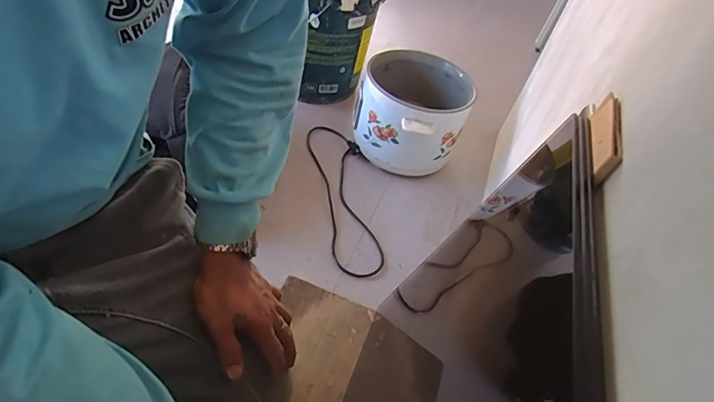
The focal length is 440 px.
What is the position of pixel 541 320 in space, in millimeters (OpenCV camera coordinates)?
(383, 248, 912)

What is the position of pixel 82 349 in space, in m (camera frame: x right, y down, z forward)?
(-0.201, 0.109, 0.322)

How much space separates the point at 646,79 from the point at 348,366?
1.778 feet

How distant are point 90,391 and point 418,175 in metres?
0.803

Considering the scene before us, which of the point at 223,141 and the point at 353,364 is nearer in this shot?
the point at 223,141

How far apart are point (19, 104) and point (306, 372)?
54.7cm

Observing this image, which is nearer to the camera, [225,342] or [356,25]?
[225,342]

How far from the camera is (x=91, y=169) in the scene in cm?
29.8

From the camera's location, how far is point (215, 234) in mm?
451

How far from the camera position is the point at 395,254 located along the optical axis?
863 millimetres

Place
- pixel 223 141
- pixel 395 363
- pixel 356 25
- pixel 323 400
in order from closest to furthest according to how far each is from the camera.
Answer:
pixel 223 141, pixel 323 400, pixel 395 363, pixel 356 25

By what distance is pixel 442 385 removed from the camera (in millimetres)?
748

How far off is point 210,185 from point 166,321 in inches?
5.73

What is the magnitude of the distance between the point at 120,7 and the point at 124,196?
0.864 feet

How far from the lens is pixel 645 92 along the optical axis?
0.362 m

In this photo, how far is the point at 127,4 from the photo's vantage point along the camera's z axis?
0.241m

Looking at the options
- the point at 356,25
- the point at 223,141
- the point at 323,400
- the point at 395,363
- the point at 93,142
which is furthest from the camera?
the point at 356,25

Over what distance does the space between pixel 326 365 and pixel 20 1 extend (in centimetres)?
59.7

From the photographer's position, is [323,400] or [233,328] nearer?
[233,328]

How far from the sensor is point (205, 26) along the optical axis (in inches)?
14.52

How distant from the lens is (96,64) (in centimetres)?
25.1

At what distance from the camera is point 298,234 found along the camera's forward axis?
2.820 ft

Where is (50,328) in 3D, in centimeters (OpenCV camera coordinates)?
(-21.3, 8.9, 30.5)
